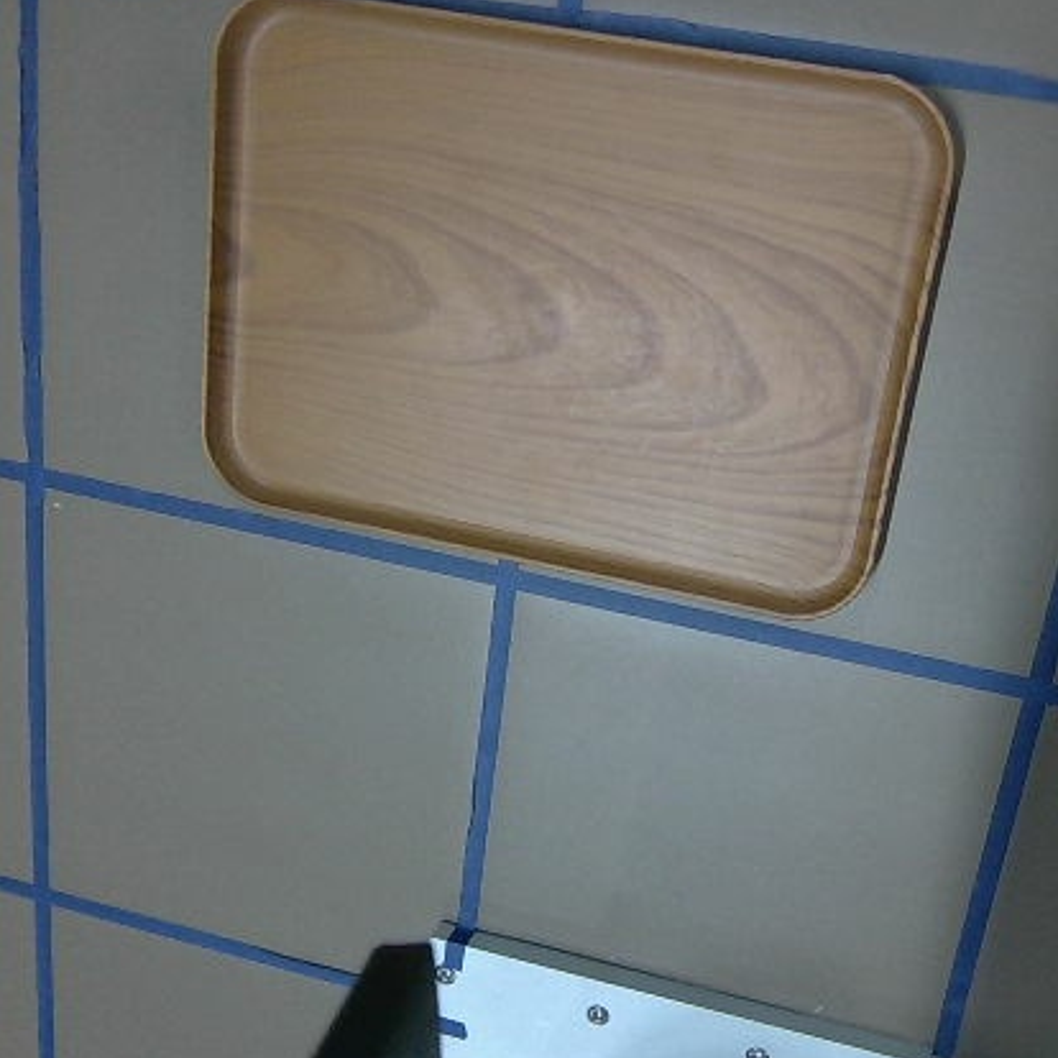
Would you mind estimating how wide the tray is? 30.9 cm.
How far does the tray lie from the point of view of this shot? 49.7 cm.
